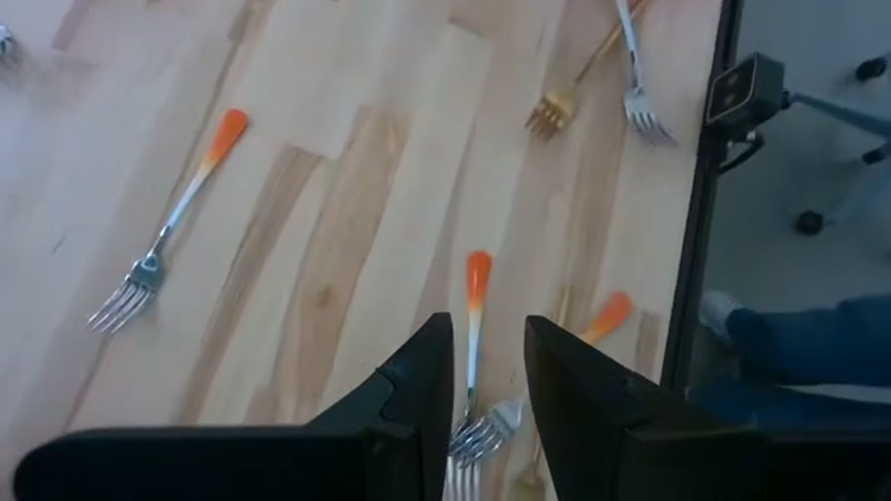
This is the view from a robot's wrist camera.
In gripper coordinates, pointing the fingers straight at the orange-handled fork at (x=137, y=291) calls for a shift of 21.8 cm to the left and 6.9 cm down.
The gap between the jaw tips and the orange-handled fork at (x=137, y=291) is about 28.7 cm.
